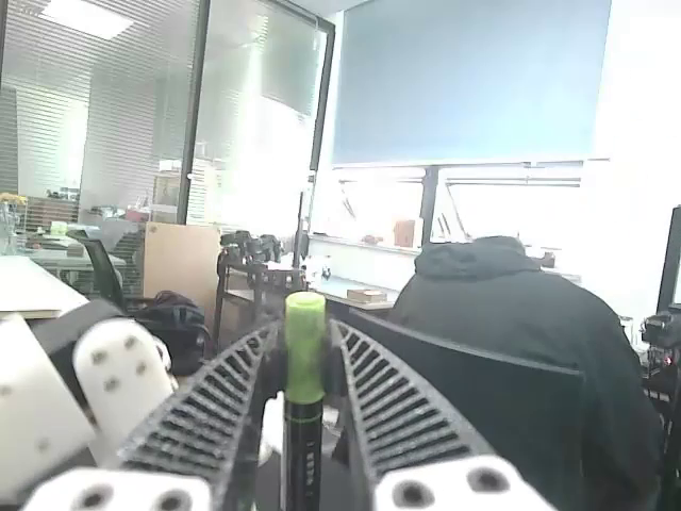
A straight line from the marker at pixel [303, 373] to the spot at pixel [200, 170] would be 3.14 metres long.
Relative to the camera, the spot at pixel [125, 110] is deeper than the spot at pixel [468, 269] by 1.79 metres.
Checking the marker at pixel [303, 373] against the spot at pixel [374, 265], the farther from the camera turns out to be the spot at pixel [374, 265].
The spot at pixel [348, 166] has a depth from the camera of 3.43 metres.
From the spot at pixel [646, 84] to the spot at pixel [348, 166] it is 1.83 metres.
